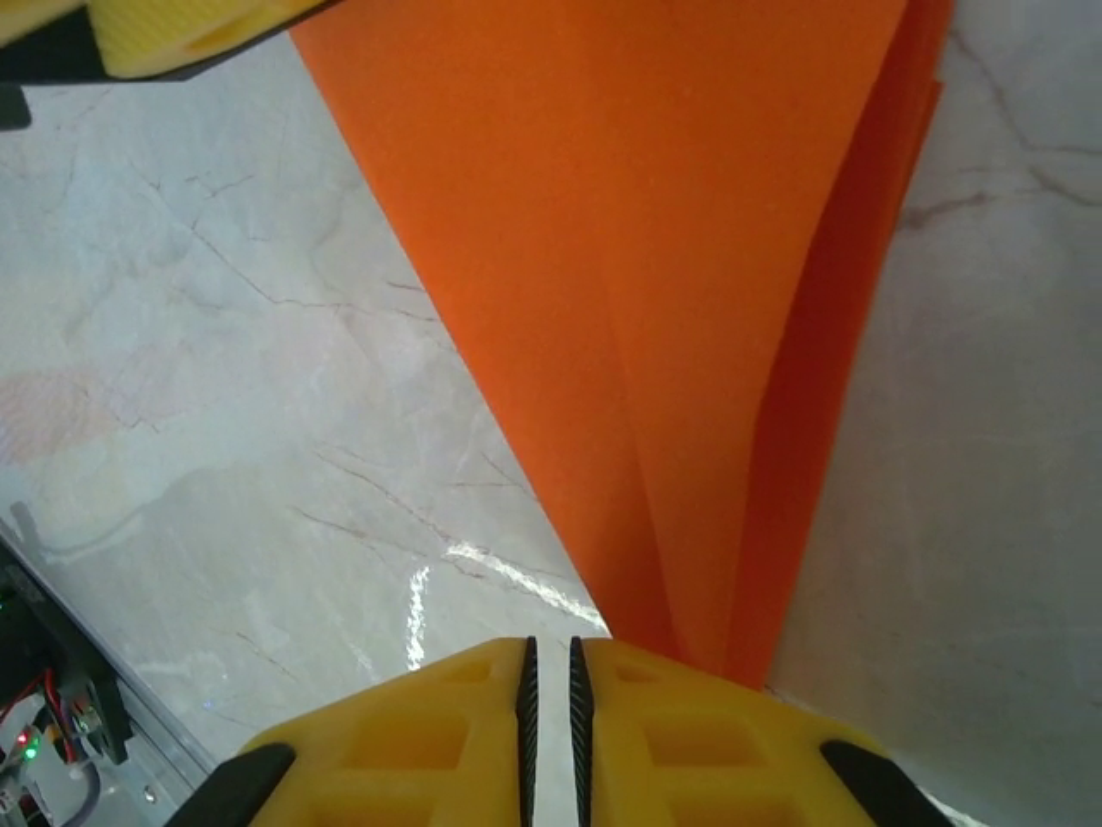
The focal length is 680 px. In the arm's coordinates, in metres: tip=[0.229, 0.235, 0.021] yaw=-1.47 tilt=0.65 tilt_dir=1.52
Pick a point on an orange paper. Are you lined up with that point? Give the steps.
Orange paper: pixel (641, 197)
Spot straight below the gripper: (601, 625)
Gap right in the picture ~ 0.004 m
Gap up in the picture ~ 0.061 m
Picture right, in the arm's axes = (cos(yaw), sin(yaw)) = (cos(-1.47), sin(-1.47)) = (0.101, -0.995)
Picture up, in the arm's axes = (-sin(yaw), cos(yaw)) = (0.995, 0.101)
Move = gap right * picture right + gap up * picture up = 0.004 * (0.101, -0.995) + 0.061 * (0.995, 0.101) = (0.061, 0.002) m
New position = tip + move = (0.229, 0.235) + (0.061, 0.002) = (0.290, 0.237) m
Length of the move = sqrt(0.061**2 + 0.002**2) = 0.061 m
Lined up (within 0.02 m)? 0.061 >= 0.02, so no
